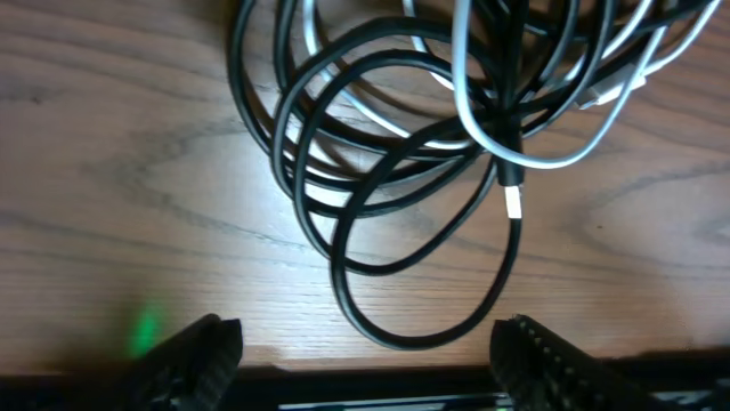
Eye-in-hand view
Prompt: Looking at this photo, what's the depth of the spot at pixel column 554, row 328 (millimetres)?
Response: 270 millimetres

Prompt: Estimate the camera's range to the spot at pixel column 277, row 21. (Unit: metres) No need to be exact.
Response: 0.11 metres

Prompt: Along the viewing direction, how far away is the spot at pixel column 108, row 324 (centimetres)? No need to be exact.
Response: 20 centimetres

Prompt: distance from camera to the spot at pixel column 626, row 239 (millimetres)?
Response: 211 millimetres

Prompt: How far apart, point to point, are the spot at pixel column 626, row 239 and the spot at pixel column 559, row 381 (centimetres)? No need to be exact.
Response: 18 centimetres

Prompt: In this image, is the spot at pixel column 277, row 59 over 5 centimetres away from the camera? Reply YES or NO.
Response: YES

